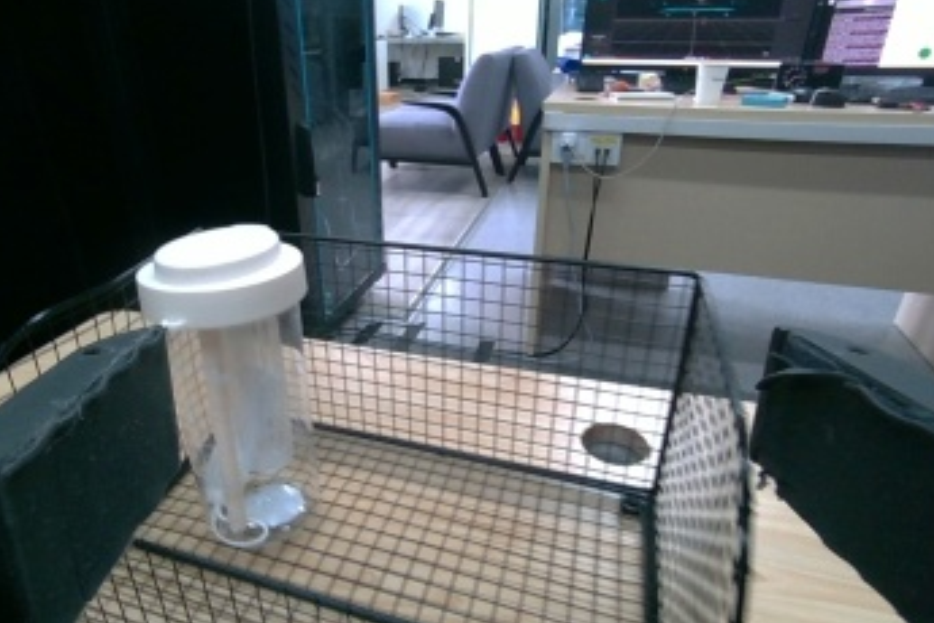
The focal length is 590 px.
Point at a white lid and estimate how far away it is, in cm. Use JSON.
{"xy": [220, 277], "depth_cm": 28.3}
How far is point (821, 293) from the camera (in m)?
2.143
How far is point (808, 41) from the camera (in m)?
1.617
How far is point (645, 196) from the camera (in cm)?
149.1
